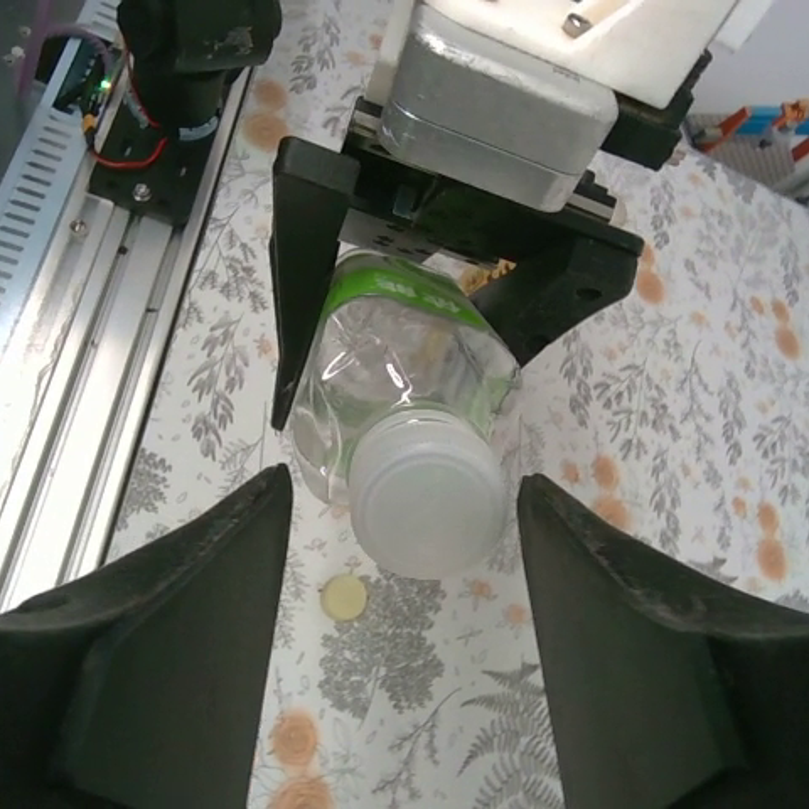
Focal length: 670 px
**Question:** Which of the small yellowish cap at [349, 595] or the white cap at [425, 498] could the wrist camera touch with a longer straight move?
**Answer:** The small yellowish cap.

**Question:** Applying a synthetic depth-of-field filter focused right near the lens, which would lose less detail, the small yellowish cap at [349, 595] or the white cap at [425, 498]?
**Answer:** The white cap.

